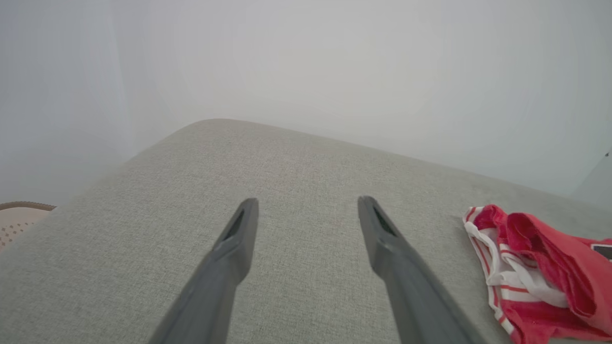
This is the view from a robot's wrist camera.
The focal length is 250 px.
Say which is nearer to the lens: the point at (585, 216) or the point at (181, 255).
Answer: The point at (181, 255).
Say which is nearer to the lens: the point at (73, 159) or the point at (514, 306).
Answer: The point at (514, 306).
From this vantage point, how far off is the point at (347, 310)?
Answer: 217 millimeters.
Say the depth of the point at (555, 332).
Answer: 206 millimeters.
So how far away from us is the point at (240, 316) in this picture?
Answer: 206 millimeters.
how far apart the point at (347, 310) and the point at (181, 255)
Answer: 160 millimeters.
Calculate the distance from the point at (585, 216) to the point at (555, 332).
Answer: 252 millimeters.
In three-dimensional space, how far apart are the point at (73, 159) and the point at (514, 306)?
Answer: 1037 millimeters.
